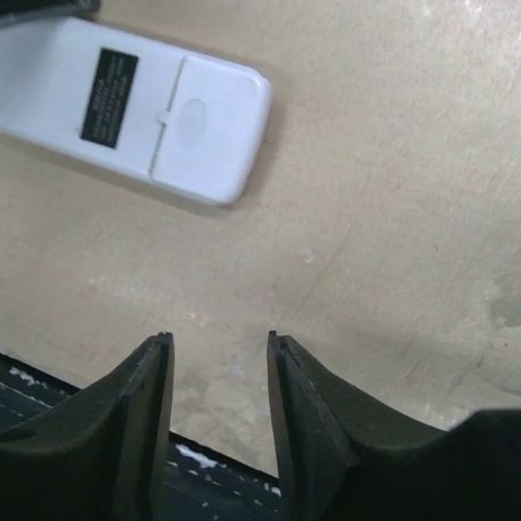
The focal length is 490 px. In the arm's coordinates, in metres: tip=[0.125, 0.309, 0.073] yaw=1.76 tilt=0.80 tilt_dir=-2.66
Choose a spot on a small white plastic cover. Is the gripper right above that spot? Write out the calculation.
Small white plastic cover: at (216, 118)
Where the gripper would land: (262, 312)
Offset right in the image ≈ -0.014 m
Offset up in the image ≈ 0.077 m
Image right, in the arm's axes = (cos(yaw), sin(yaw)) = (cos(1.76), sin(1.76)) = (-0.188, 0.982)
Image up, in the arm's axes = (-sin(yaw), cos(yaw)) = (-0.982, -0.188)
Move = offset right * image right + offset up * image up = -0.014 * (-0.188, 0.982) + 0.077 * (-0.982, -0.188) = (-0.073, -0.028) m
Goal = tip + move = (0.125, 0.309) + (-0.073, -0.028) = (0.052, 0.281) m
Distance to move = sqrt((-0.073)^2 + (-0.028)^2) = 0.078 m
Lined up (within 0.02 m)? 0.078 >= 0.02, so no
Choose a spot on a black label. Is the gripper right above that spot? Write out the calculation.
Black label: at (117, 65)
Where the gripper would land: (262, 312)
Offset right in the image ≈ -0.053 m
Offset up in the image ≈ 0.099 m
Image right, in the arm's axes = (cos(yaw), sin(yaw)) = (cos(1.76), sin(1.76)) = (-0.188, 0.982)
Image up, in the arm's axes = (-sin(yaw), cos(yaw)) = (-0.982, -0.188)
Move = offset right * image right + offset up * image up = -0.053 * (-0.188, 0.982) + 0.099 * (-0.982, -0.188) = (-0.087, -0.071) m
Goal = tip + move = (0.125, 0.309) + (-0.087, -0.071) = (0.038, 0.238) m
Distance to move = sqrt((-0.087)^2 + (-0.071)^2) = 0.112 m
Lined up (within 0.02 m)? 0.112 >= 0.02, so no
